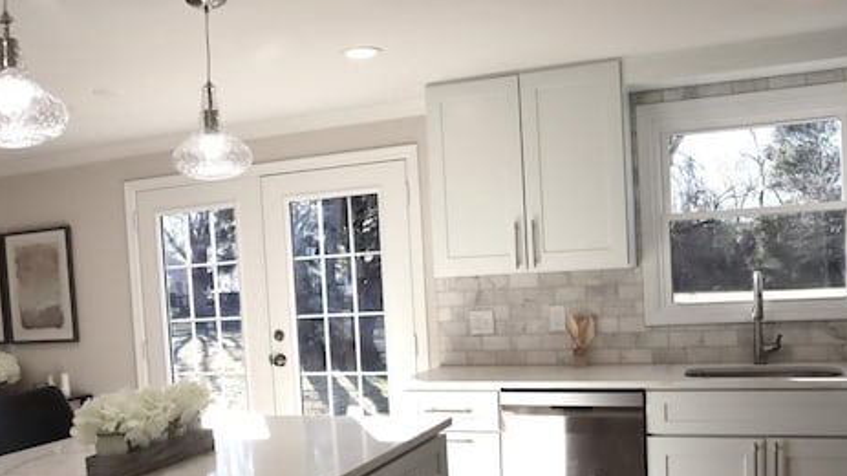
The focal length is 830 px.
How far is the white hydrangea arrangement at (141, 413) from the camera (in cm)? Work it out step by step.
Endpoints: (72, 427), (210, 406)
Actual size ≈ 34.8 cm
Apparent size = √((210 − 72)² + (427 − 406)²) = 140 px
Depth = focal length × actual size / apparent size = 830 × 34.8 / 140 = 206.3 cm
